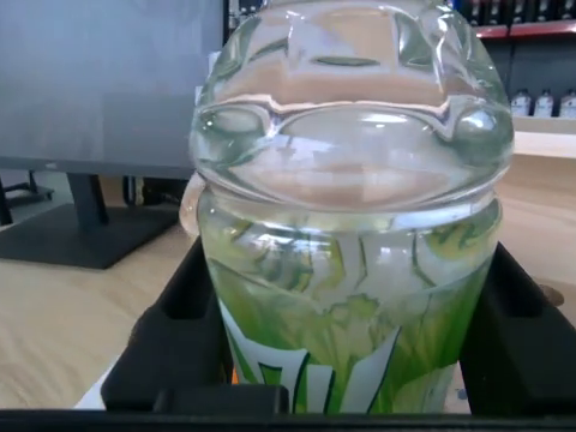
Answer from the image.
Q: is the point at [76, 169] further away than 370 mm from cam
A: Yes.
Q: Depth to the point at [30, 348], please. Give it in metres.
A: The range from the camera to the point at [30, 348] is 0.372 m.
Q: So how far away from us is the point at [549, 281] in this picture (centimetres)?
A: The range from the camera to the point at [549, 281] is 42.3 cm.
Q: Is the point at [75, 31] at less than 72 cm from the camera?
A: Yes.
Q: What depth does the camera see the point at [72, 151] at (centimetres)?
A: The depth of the point at [72, 151] is 55.3 cm.
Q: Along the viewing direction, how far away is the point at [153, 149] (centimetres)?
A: In this image, the depth of the point at [153, 149] is roughly 52.4 cm.
